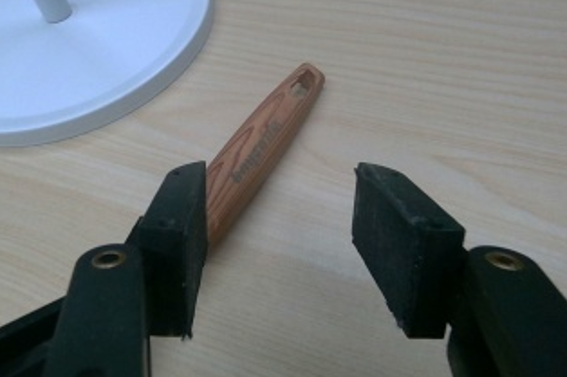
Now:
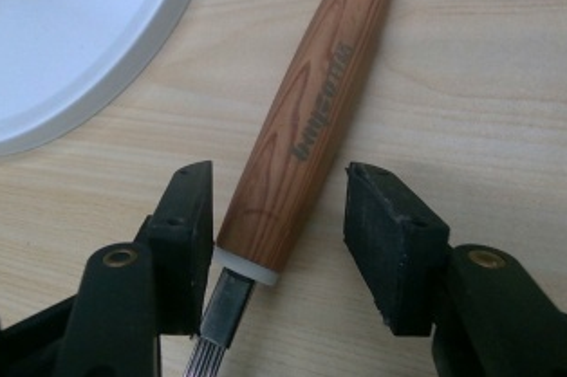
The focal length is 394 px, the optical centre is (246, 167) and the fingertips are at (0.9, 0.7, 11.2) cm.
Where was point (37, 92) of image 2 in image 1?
[42, 105]
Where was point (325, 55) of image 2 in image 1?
[264, 124]
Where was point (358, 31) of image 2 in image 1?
[287, 117]
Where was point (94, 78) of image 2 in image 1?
[95, 105]
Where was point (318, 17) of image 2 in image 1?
[264, 103]
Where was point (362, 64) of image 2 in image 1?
[285, 138]
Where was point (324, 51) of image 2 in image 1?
[263, 122]
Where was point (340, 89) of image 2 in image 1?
[269, 146]
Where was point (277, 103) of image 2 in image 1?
[228, 145]
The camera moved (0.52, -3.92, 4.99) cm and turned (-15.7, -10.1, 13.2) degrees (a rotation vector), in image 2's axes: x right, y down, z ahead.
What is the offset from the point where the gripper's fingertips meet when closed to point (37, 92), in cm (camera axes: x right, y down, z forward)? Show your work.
In image 1: (42, 105)
Lens distortion: small
Corrected for the turn = (42, 105) rotated by (15.7, 10.1, -13.2) degrees = (93, 39)
Disparity in x = 93 - 37 = 56 px
Pixels from centre = 93 - 246 = -153 px
Depth = (focal length × move right - pixels from centre × move ahead) / disparity = (394 × 0.52 - (-153) × 4.99) / 56 = (204.88 - (-763.47)) / 56 = 968.35 / 56 = 17.3 cm
Right of the camera = (x - centre x) × depth / focal length = (37 - 246) × 17.3 / 394 = -9.2 cm
Down from the camera = (y - centre y) × depth / focal length = (92 - 167) × 17.3 / 394 = -3.3 cm
Offset = (right, down, depth) - fingertips = (-9.2, -3.3, 17.3) - (0.9, 0.7, 11.2) = (-10.1, -4.0, 6.1) cm
Would the fingertips close on that exact spot? no
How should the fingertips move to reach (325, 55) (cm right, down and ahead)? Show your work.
In image 1: (264, 124)
Lens distortion: small
Corrected for the turn = (264, 124) rotated by (15.7, 10.1, -13.2) degrees = (314, -5)
Disparity in y = -5 - 55 = -60 px
Pixels from centre = -5 - 167 = -172 px
Depth = (focal length × move down - pixels from centre × move ahead) / disparity = (394 × (-3.92) - (-172) × 4.99) / (-60) = (-1544.48 - (-858.28)) / (-60) = -686.2 / (-60) = 11.4 cm
Right of the camera = (x - centre x) × depth / focal length = (325 - 246) × 11.4 / 394 = 2.3 cm
Down from the camera = (y - centre y) × depth / focal length = (55 - 167) × 11.4 / 394 = -3.2 cm
Offset = (right, down, depth) - fingertips = (2.3, -3.2, 11.4) - (0.9, 0.7, 11.2) = (1.4, -3.9, 0.2) cm
Would the fingertips close on that exact spot? no
